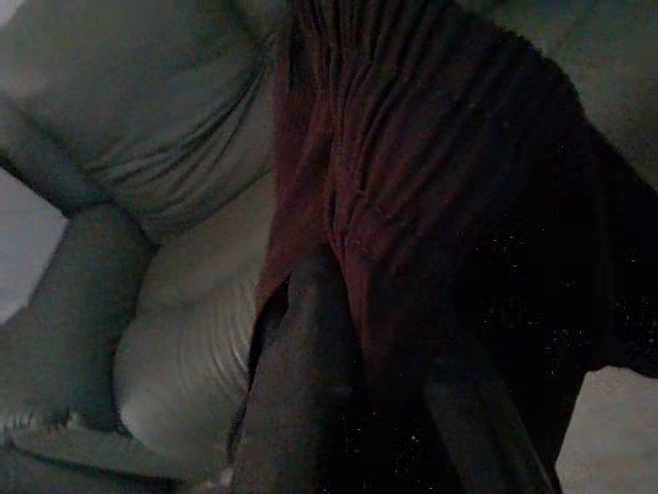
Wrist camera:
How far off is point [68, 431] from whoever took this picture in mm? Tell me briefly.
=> Somewhere near 658 mm.
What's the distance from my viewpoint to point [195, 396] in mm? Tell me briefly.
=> 664 mm from the camera.
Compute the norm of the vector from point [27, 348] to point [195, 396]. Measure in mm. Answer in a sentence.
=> My estimate is 315 mm.
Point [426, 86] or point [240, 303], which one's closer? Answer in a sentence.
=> The nearer one is point [426, 86].
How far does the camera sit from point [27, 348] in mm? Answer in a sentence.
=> It's roughly 706 mm from the lens.
